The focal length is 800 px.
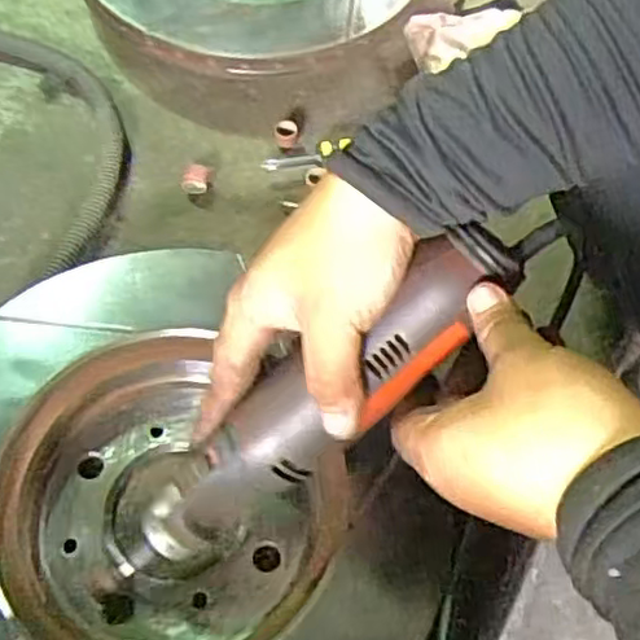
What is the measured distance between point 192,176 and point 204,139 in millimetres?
45

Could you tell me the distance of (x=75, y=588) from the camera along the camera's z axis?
1.291 ft

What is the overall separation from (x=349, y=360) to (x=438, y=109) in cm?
10.5

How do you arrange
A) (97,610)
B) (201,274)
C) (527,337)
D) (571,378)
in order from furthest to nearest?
1. (201,274)
2. (97,610)
3. (527,337)
4. (571,378)

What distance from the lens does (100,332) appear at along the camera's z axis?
0.412m

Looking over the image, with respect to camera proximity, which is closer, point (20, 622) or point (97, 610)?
point (20, 622)

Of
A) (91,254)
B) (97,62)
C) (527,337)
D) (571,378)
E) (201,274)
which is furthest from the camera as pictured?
(97,62)

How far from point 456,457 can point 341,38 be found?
0.334 metres

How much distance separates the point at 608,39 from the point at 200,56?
0.985 ft

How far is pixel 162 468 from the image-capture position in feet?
1.394

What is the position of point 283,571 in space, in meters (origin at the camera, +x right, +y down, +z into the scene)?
(-0.018, 0.121, 0.400)

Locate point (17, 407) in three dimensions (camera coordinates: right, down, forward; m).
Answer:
(-0.144, 0.041, 0.394)

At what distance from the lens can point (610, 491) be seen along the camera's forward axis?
23.6cm

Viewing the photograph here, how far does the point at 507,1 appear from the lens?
597 millimetres

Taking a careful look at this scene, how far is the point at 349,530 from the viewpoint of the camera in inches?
14.70

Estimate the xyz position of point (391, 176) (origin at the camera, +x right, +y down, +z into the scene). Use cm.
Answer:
(2.8, -5.7, 31.4)

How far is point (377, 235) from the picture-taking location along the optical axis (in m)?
0.316

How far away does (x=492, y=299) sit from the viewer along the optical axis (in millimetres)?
319

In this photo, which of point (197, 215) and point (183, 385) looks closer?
point (183, 385)

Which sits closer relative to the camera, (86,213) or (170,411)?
(170,411)

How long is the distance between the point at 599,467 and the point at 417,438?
79 mm

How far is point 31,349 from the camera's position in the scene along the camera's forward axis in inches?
15.97

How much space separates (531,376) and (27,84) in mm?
424
